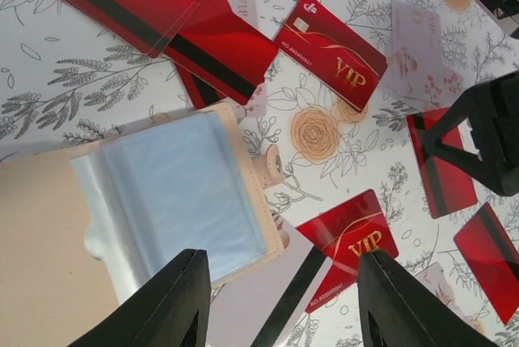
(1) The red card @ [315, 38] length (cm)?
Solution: About 8.7 cm
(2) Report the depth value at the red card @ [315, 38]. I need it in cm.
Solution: About 29.5 cm
